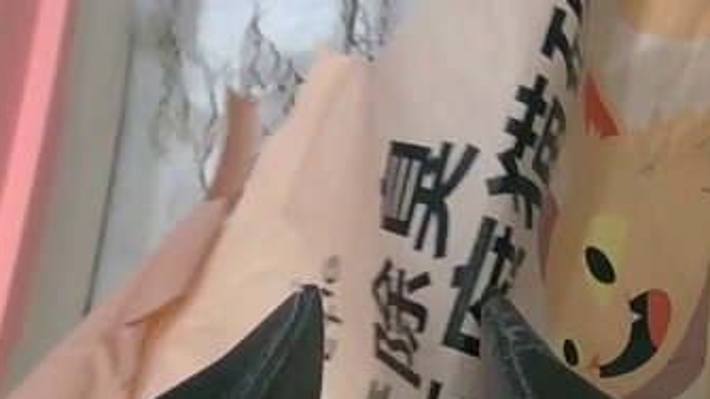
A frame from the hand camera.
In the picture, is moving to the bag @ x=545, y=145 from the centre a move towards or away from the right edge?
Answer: towards
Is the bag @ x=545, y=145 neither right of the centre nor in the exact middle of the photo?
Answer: no
